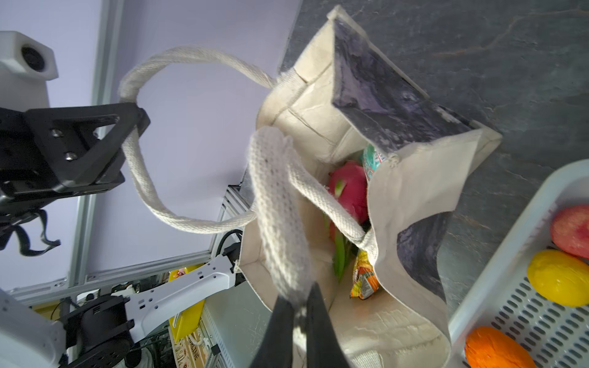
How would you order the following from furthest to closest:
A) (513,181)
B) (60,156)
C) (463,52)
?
1. (463,52)
2. (513,181)
3. (60,156)

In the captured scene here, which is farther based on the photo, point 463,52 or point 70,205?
point 70,205

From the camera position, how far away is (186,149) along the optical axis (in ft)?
2.01

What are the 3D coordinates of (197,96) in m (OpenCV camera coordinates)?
(-0.277, -0.208, 0.570)

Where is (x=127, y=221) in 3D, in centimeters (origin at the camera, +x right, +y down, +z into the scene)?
(-49.1, 11.9, 59.4)

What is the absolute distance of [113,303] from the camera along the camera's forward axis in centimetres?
35.6

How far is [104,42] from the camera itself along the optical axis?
1.329 feet

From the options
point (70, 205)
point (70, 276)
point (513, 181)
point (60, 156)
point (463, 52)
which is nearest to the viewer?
point (60, 156)

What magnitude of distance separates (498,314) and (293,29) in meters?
0.73

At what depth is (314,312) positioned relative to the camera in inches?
2.88

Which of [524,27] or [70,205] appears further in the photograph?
[70,205]

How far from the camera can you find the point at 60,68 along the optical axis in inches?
15.60

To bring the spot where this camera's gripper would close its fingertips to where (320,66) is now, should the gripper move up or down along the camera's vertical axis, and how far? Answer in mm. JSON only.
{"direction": "up", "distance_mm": 155}

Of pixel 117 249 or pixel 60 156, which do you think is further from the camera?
pixel 117 249

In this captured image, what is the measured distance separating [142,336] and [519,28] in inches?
29.21

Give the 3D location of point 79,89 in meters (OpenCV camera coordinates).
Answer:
(-0.447, -0.168, 0.423)

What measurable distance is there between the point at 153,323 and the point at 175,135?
419mm

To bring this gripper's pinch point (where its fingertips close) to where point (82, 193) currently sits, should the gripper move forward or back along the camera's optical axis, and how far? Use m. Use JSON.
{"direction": "forward", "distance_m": 0.099}

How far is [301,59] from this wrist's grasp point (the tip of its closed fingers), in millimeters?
197

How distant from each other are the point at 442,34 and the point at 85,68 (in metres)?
0.69

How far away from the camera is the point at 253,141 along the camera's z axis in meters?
0.10

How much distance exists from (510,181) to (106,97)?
747mm

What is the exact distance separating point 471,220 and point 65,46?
770mm

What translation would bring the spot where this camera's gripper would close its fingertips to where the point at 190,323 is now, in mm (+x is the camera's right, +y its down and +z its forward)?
(-451, 526, 774)

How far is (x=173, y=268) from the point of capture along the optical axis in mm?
743

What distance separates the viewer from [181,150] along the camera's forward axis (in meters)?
0.60

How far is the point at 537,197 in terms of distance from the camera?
0.687 feet
